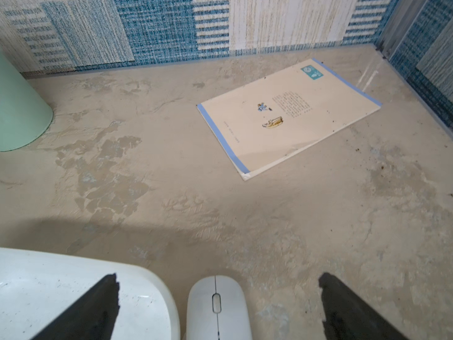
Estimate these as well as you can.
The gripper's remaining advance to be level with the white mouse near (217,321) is 48 mm.
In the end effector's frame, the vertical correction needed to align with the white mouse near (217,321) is 108 mm down.
